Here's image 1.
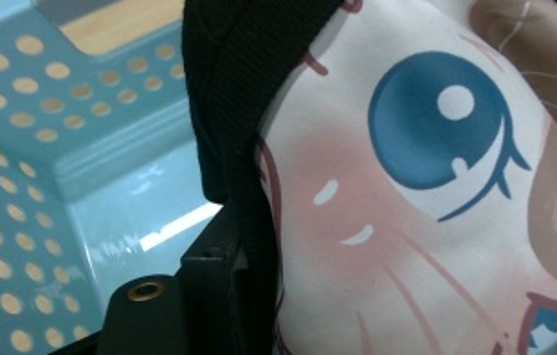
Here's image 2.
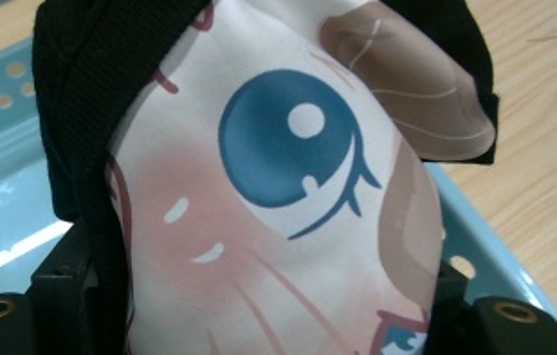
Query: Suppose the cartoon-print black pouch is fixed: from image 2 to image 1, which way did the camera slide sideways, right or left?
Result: Left.
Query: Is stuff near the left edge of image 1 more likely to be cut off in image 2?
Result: Yes.
